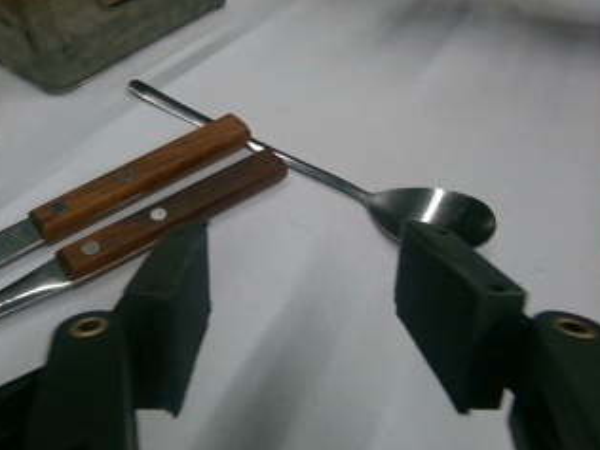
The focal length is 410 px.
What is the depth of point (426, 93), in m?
0.253
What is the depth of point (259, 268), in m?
0.159
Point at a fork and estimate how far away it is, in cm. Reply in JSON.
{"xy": [101, 242], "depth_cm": 14.5}
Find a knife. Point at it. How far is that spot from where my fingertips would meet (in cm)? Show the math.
Where the fingertips would meet: pixel (303, 251), depth ≈ 11.4 cm
Knife: pixel (93, 190), depth ≈ 15.8 cm
Forward = object depth - fingertip depth = 15.8 - 11.4 = 4.4 cm
Right of the fingertips ≈ -7.6 cm
Down from the fingertips ≈ -2.0 cm
Straight-line distance = sqrt(forward^2 + right^2 + down^2) = sqrt(4.4^2 + (-7.6)^2 + (-2.0)^2) = 9.0 cm
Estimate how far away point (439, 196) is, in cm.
18.0
